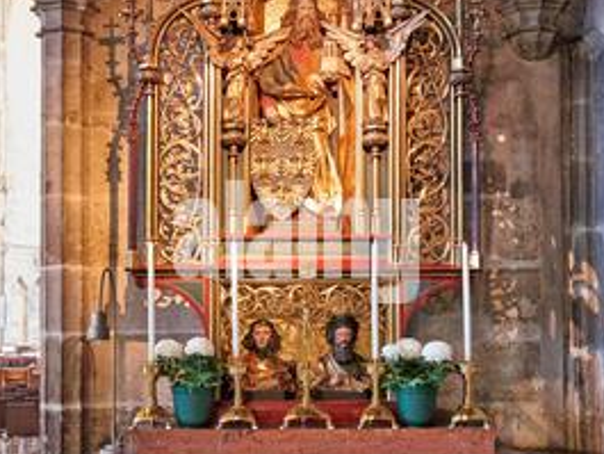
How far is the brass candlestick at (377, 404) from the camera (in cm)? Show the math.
Edge pixels: (377, 358), (378, 428)
True size ~ 36.0 cm
Size in the image = sqrt((378 - 377)**2 + (428 - 358)**2) = 70 px
Focal length ~ 970 px
Distance from the camera = focal length * true size / size in the image = 970 * 36.0 / 70 = 498.9 cm
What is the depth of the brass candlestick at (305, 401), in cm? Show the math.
Edge pixels: (305, 366), (305, 426)
True size ~ 30.9 cm
Size in the image = 426 - 366 = 60 px
Distance from the camera = focal length * true size / size in the image = 970 * 30.9 / 60 = 499.6 cm
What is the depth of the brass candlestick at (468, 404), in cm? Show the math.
Edge pixels: (470, 360), (468, 427)
True size ~ 34.3 cm
Size in the image = sqrt((470 - 468)**2 + (427 - 360)**2) = 67 px
Distance from the camera = focal length * true size / size in the image = 970 * 34.3 / 67 = 496.6 cm
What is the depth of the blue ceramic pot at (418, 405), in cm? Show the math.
Edge pixels: (415, 383), (415, 427)
True size ~ 22.8 cm
Size in the image = 427 - 383 = 44 px
Distance from the camera = focal length * true size / size in the image = 970 * 22.8 / 44 = 502.6 cm
